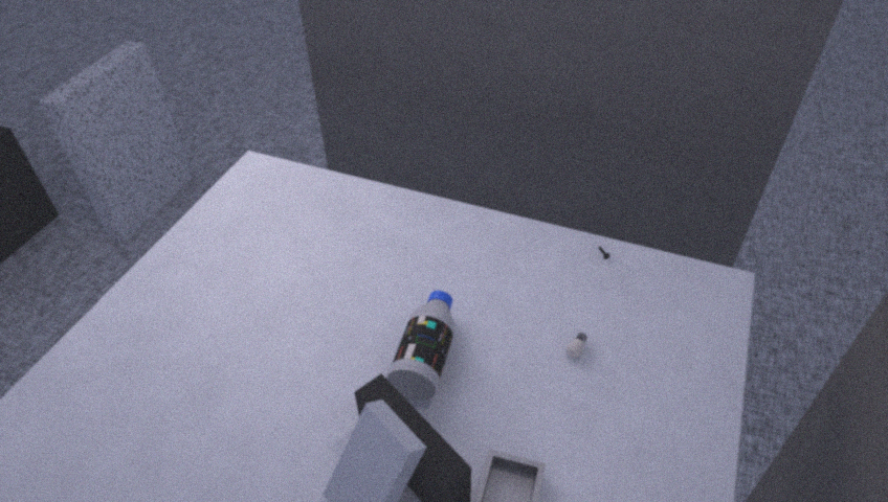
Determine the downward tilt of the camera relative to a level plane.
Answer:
45 deg
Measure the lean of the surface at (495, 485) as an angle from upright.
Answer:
90 deg
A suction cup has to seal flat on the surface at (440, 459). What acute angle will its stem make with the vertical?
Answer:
0 deg
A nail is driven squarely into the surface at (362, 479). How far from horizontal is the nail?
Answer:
34 deg
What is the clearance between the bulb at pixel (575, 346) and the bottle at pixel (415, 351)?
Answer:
5.3 inches
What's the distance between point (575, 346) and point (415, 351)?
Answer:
7.6 inches
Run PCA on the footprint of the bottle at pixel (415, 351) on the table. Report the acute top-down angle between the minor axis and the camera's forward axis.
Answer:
75 deg
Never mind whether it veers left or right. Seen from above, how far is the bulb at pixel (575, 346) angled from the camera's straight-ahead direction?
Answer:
32 deg
